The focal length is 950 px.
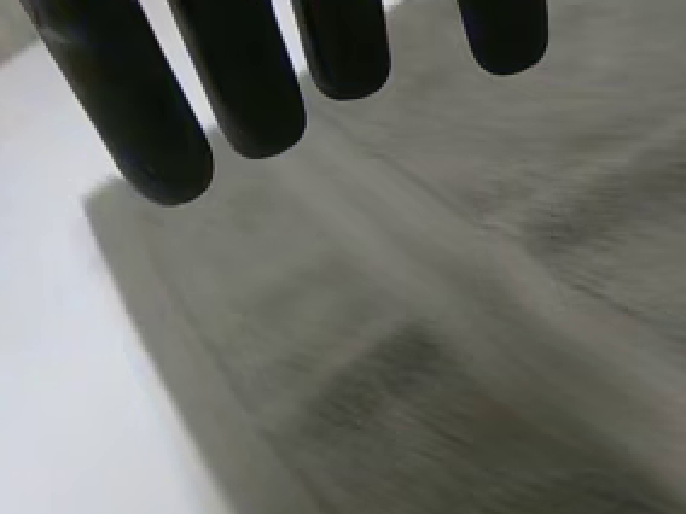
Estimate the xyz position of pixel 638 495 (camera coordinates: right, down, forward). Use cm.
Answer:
(6.2, 5.0, 19.2)

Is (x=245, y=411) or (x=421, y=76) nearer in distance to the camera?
(x=245, y=411)

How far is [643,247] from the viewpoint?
0.24m

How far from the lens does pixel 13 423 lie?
32.6cm

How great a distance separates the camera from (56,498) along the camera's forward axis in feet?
0.93

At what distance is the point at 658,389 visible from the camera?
0.685 feet

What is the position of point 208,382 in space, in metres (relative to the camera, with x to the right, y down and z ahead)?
(-0.039, 0.038, 0.291)

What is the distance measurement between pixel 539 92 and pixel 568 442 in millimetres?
155

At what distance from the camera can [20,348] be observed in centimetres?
36.2

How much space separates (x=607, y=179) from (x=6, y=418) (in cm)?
21.2

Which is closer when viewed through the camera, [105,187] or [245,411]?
[245,411]

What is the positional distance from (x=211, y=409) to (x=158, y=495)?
0.096ft

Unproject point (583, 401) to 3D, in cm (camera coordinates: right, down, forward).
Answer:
(5.6, 3.4, 21.7)

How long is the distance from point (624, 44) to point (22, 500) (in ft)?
0.80

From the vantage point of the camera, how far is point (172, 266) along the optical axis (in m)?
0.35

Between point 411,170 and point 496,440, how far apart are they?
0.13 meters

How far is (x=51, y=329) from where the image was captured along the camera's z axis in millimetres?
362

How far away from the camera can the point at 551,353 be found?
232 millimetres

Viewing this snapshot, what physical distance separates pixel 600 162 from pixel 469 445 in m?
0.10

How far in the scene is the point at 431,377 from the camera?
24.6cm
